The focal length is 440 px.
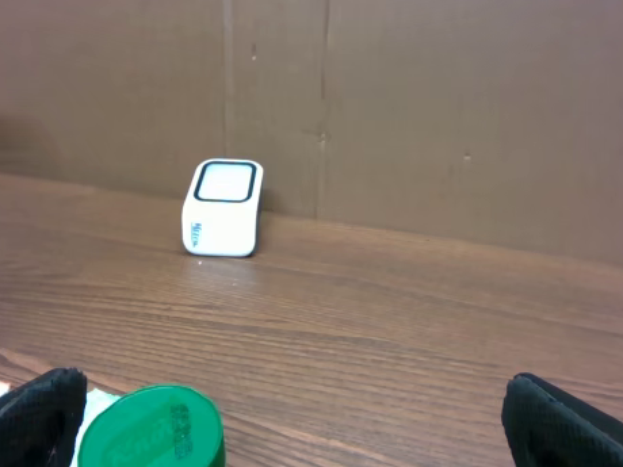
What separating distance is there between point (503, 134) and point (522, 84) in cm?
6.0

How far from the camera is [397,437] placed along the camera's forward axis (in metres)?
0.310

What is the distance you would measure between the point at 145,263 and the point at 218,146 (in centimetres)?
22.8

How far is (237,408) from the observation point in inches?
12.78

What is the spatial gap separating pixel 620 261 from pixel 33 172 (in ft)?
3.099

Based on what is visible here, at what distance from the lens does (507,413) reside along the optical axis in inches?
3.77

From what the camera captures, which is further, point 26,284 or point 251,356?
point 26,284

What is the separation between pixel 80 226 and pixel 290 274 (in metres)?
0.313

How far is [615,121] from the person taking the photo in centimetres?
50.8

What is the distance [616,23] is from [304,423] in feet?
1.679

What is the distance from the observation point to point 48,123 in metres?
0.735

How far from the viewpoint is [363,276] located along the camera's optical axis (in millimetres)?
511

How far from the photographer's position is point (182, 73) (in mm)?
629

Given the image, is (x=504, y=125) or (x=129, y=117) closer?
(x=504, y=125)

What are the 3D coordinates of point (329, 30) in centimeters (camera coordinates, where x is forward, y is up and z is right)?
(55.1, 25.5, 2.3)

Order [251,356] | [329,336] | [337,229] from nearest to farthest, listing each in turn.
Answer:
[251,356] < [329,336] < [337,229]

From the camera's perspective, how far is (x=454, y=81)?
53.6 cm

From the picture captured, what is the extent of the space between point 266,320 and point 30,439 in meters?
0.354

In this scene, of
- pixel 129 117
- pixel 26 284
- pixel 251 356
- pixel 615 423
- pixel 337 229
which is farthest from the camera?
pixel 129 117

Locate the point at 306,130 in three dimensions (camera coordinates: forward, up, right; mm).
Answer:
(611, 143, -7)

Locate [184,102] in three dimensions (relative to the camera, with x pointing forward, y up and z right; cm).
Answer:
(64.5, 19.5, -18.9)

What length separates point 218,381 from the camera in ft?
1.146
